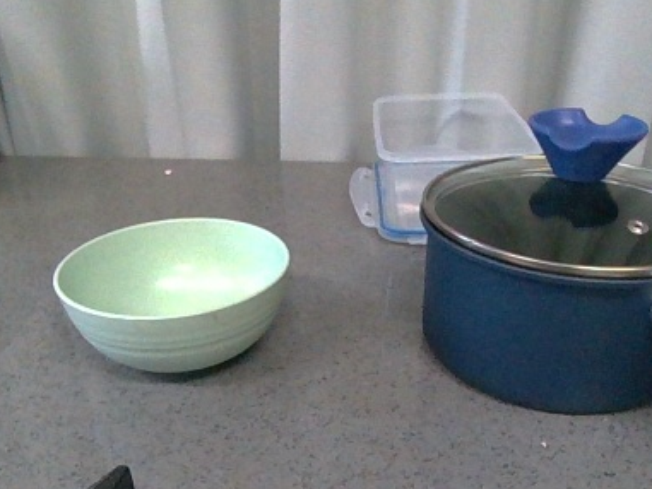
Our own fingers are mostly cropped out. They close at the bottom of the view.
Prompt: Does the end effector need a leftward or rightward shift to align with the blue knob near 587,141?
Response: Right.

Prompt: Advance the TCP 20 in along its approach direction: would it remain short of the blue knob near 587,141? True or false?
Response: False.

